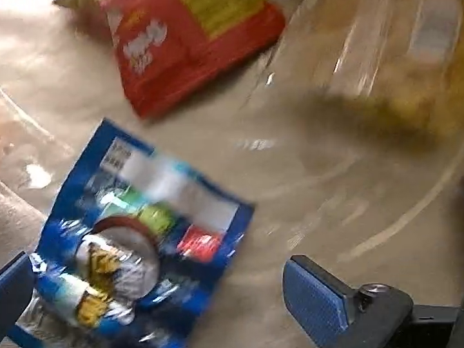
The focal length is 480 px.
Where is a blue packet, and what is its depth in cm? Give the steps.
Location: (138, 238)
Opposite edges: (42, 230), (202, 313)
Span in pixels = sqrt((202 - 42)^2 + (313 - 230)^2) = 180 px
True span: about 6.2 cm
Distance = focal length * true span / span in pixels = 480 * 6.2 / 180 = 16.5 cm
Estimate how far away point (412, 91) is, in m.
0.14
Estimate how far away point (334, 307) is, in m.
0.09
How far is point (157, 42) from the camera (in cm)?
18.4
